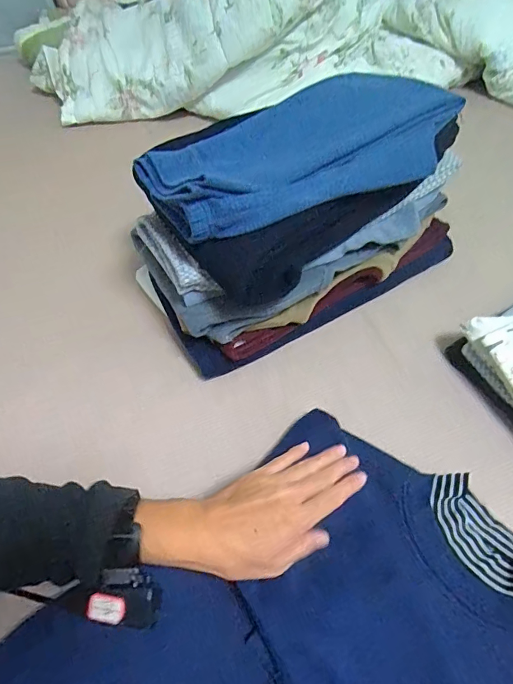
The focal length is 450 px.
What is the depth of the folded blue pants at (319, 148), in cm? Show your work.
Opposite edges: (148, 198), (463, 102)
True span: about 37.0 cm
Apparent span = sqrt((463 - 148)^2 + (198 - 102)^2) = 329 px
Depth = focal length * true span / apparent span = 450 * 37.0 / 329 = 50.6 cm
